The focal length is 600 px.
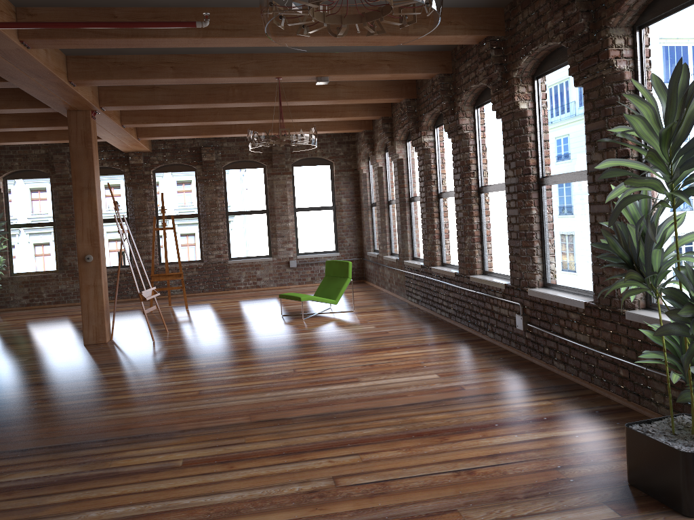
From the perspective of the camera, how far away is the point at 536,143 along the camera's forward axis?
5.70 m

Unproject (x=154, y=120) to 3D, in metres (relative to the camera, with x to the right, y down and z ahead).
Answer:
(-3.01, -1.76, 9.42)

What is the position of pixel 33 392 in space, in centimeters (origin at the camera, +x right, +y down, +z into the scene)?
(-297, 152, 568)

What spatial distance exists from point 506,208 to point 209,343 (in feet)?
13.1

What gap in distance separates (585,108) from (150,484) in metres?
3.98

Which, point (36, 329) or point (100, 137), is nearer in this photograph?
point (36, 329)

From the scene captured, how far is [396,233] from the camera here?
11.1 m

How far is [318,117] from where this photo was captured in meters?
9.87

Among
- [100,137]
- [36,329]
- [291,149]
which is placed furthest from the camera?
[100,137]

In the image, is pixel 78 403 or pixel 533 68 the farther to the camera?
pixel 533 68

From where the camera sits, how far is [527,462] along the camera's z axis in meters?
3.46

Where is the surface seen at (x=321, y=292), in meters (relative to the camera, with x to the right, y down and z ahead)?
(-0.40, 0.95, 9.54)

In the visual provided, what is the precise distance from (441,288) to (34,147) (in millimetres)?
8990

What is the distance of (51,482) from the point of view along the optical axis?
141 inches

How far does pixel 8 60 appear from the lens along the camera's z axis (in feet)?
17.9

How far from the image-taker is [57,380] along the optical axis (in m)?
6.07

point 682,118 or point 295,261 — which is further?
point 295,261

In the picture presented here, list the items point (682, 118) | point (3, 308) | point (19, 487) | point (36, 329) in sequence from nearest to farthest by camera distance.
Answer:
point (682, 118) → point (19, 487) → point (36, 329) → point (3, 308)

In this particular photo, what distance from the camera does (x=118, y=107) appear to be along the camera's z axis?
26.3ft

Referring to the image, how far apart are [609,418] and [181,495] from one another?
282 centimetres

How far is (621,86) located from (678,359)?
6.64 ft

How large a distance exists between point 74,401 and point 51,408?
0.21m

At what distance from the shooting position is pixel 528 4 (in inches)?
208
